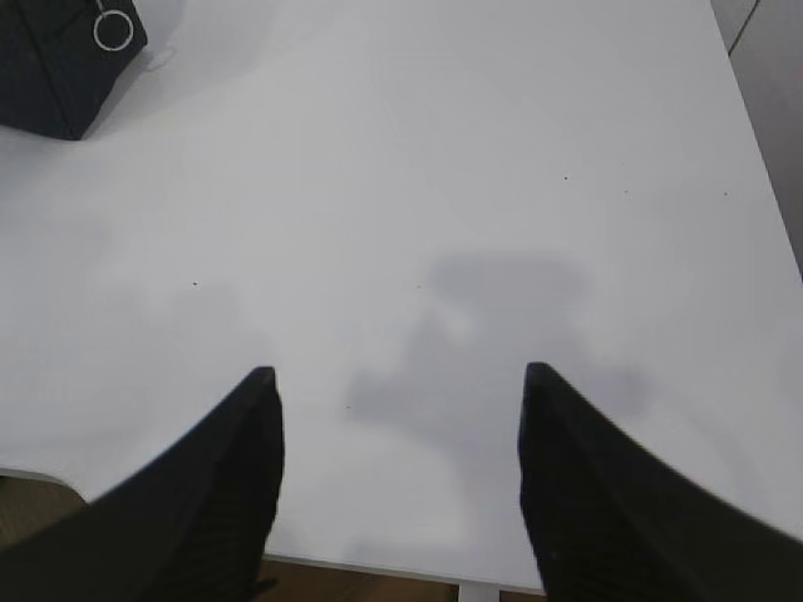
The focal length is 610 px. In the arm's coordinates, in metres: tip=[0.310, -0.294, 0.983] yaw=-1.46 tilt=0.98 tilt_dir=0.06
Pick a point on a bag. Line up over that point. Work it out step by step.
Bag: pixel (65, 49)
Where the gripper would land: (363, 565)
Error right in the image ≈ -0.210 m
Error up in the image ≈ 0.322 m
Image right, in the arm's axes = (cos(yaw), sin(yaw)) = (cos(-1.46), sin(-1.46)) = (0.111, -0.994)
Image up, in the arm's axes = (-sin(yaw), cos(yaw)) = (0.994, 0.111)
Move = error right * image right + error up * image up = -0.210 * (0.111, -0.994) + 0.322 * (0.994, 0.111) = (0.297, 0.244) m
New position = tip + move = (0.310, -0.294) + (0.297, 0.244) = (0.607, -0.050) m
Length of the move = sqrt(0.297^2 + 0.244^2) = 0.384 m
Lined up before the move (within 0.02 m)? 0.384 >= 0.02, so no
